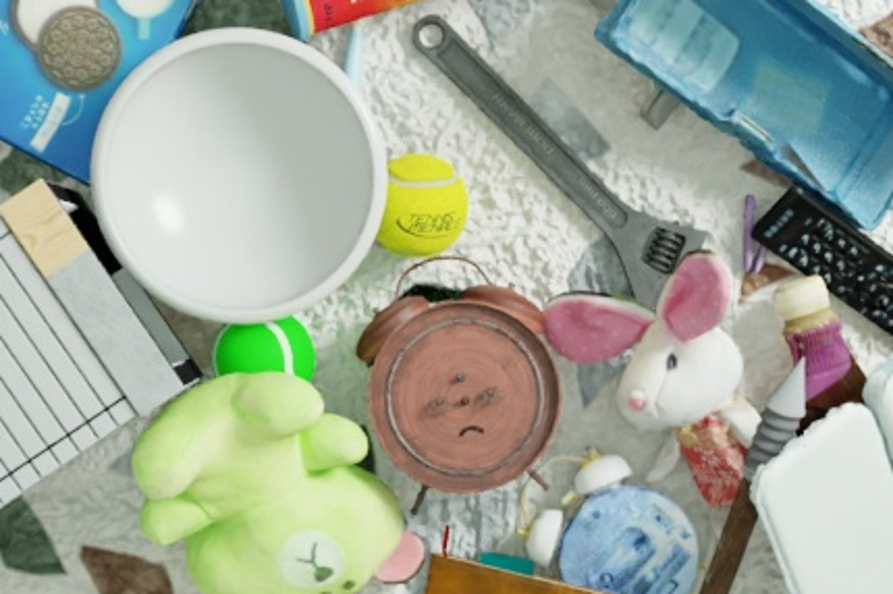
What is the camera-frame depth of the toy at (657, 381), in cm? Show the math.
Edge pixels: (711, 252), (713, 512)
True size parallel to the image plane: about 16.3 cm
Size in the image = sqrt((713 - 711)^2 + (512 - 252)^2) = 260 px
Focal length: about 1910 px
Distance from the camera = focal length * true size / size in the image = 1910 * 16.3 / 260 = 119.7 cm
